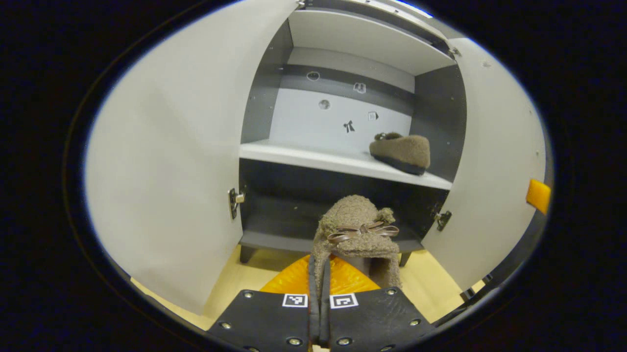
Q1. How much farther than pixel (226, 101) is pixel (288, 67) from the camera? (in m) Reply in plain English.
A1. About 0.238 meters further away.

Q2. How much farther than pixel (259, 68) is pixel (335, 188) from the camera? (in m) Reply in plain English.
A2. About 0.312 meters further away.

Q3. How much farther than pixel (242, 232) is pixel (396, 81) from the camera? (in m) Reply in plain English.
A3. About 0.117 meters further away.

